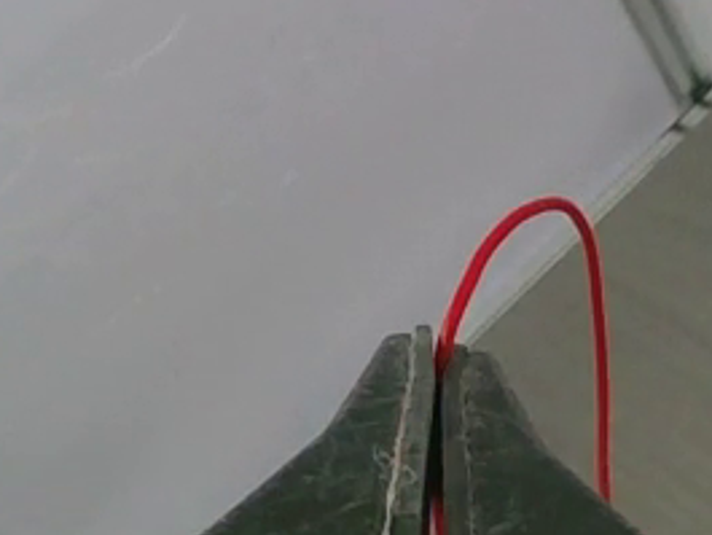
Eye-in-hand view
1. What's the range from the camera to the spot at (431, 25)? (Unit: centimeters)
83.0
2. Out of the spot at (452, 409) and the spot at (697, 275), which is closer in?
spot at (452, 409)
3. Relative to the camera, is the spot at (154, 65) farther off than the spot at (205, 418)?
No.
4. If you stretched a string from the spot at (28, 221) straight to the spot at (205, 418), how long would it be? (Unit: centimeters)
20.4
